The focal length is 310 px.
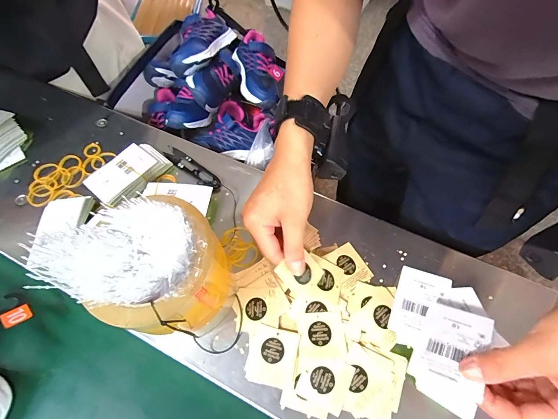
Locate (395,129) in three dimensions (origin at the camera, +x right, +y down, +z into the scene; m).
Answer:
(0.177, -0.121, 0.464)

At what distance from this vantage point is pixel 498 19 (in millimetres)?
208

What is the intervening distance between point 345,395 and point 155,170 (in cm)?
33.3

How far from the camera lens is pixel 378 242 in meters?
0.363

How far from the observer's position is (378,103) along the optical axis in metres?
0.468

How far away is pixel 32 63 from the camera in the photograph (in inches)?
20.14

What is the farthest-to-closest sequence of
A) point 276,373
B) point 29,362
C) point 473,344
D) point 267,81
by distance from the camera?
point 267,81 > point 29,362 > point 276,373 > point 473,344

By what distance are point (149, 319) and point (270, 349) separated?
12.9 centimetres

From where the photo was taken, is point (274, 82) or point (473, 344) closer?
point (473, 344)

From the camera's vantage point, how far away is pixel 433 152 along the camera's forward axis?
1.421 ft

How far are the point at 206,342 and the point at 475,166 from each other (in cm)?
38.6

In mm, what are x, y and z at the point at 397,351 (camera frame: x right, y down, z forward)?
(117, 140, 302)

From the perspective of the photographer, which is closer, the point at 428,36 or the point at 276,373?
the point at 276,373

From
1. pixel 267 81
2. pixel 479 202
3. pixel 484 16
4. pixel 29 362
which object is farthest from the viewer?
pixel 267 81

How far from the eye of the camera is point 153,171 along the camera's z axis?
0.393 metres

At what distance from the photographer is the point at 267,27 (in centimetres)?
170.8

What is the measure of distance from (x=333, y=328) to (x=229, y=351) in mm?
107

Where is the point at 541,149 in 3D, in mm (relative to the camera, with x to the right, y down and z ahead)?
(285, -65, 332)

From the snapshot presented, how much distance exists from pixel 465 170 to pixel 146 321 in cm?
41.1

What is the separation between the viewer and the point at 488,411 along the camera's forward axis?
0.206 meters

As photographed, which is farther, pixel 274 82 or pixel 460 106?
pixel 274 82

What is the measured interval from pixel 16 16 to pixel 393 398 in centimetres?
81.6

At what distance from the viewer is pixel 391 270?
0.344 meters
